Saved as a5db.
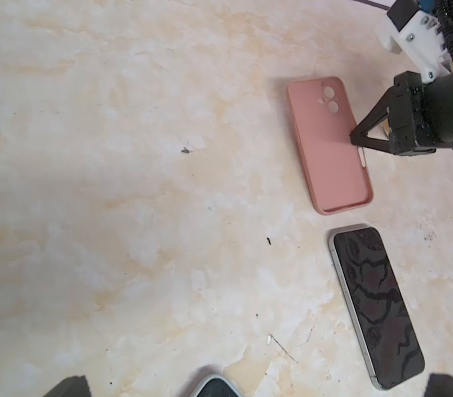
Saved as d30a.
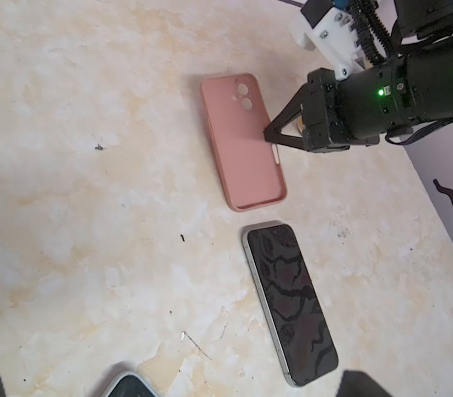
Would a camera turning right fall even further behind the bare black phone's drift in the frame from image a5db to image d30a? Yes
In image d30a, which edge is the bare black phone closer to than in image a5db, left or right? Left
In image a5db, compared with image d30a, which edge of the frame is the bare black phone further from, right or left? Left
